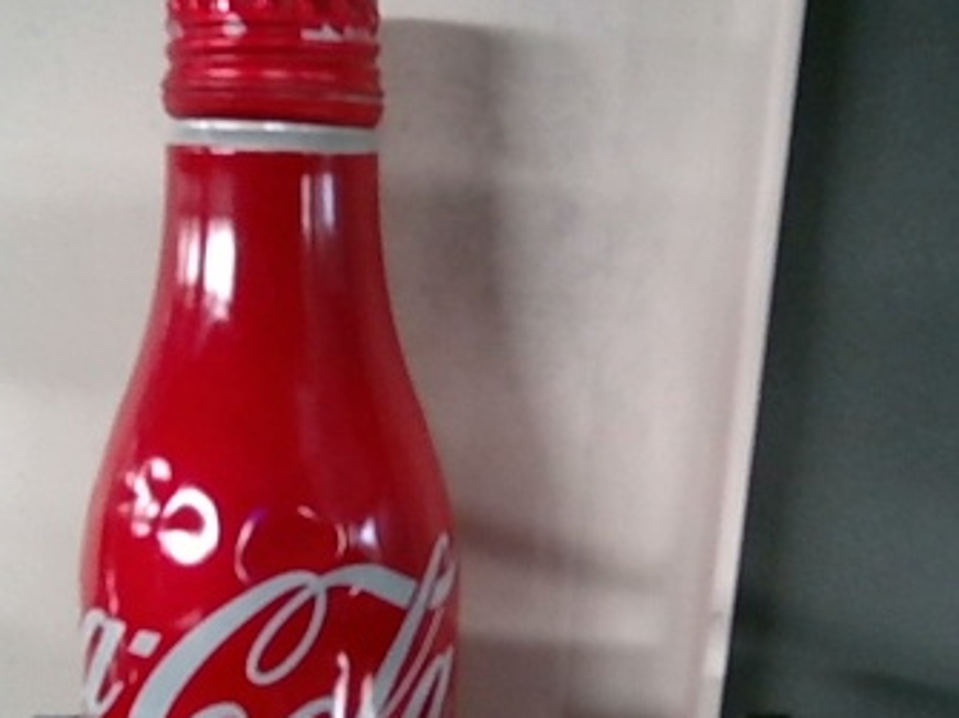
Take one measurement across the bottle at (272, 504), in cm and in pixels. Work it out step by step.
True size ~ 4.6 cm
Opposite edges: (93, 504), (450, 504)
Size in pixels = 450 - 93 = 357 px
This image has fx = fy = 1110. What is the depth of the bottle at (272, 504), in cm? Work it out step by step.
Distance = focal length * true size / size in pixels = 1110 * 4.6 / 357 = 14.3 cm
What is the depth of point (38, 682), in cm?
21.0
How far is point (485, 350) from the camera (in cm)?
18.1
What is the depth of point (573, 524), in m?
0.181
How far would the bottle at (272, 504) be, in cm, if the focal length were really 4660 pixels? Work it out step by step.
Distance = focal length * true size / size in pixels = 4660 * 4.6 / 357 = 60.0 cm
